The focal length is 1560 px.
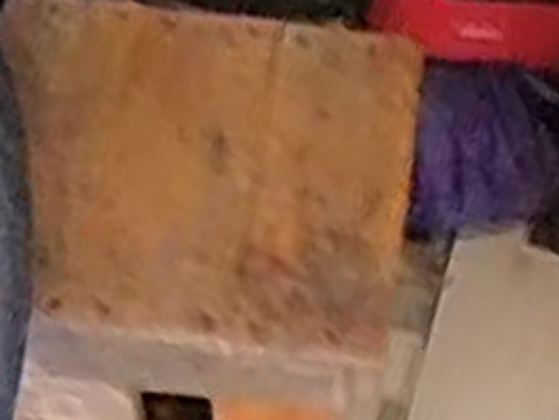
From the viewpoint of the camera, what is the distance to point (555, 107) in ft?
4.53

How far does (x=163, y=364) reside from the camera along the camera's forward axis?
3.494 feet

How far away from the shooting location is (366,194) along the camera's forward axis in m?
1.07

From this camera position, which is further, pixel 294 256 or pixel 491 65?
pixel 491 65

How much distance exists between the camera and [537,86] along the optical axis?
137.0 centimetres

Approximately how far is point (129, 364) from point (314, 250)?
15.0 cm

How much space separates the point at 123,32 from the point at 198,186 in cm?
12.8

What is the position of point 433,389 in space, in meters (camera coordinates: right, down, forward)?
(0.140, 0.163, 1.424)

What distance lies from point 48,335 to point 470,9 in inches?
19.89

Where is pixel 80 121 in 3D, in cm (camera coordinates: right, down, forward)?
(-13.5, -6.0, 106.2)

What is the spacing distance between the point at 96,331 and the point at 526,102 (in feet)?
1.70

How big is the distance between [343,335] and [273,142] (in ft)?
0.48

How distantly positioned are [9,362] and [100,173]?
0.463 feet

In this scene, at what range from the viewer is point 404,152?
3.636 feet

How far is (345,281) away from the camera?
104.1cm

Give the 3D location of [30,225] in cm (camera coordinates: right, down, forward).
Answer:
(-16.0, 1.0, 101.0)

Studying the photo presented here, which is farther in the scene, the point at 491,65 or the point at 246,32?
the point at 491,65

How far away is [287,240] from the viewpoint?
1.05 meters

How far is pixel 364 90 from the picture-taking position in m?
1.11

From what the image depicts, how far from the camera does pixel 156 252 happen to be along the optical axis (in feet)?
3.42
